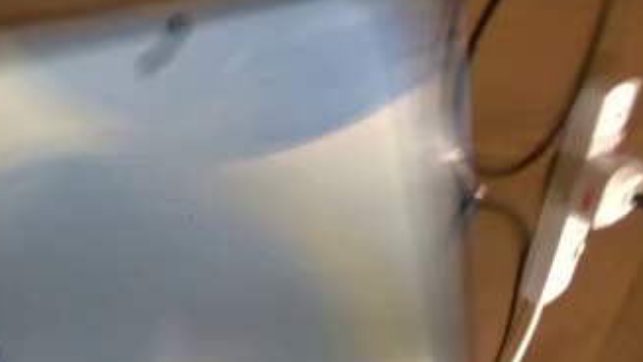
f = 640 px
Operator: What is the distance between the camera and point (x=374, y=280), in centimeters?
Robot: 10.3 cm
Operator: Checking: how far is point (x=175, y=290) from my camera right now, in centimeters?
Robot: 9.8 cm
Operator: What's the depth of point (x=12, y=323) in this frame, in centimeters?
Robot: 9.1 cm
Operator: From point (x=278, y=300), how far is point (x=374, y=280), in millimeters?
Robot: 16 mm
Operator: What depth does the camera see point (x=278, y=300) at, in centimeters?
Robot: 10.2 cm
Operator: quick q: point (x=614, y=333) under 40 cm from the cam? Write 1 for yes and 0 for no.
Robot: 0
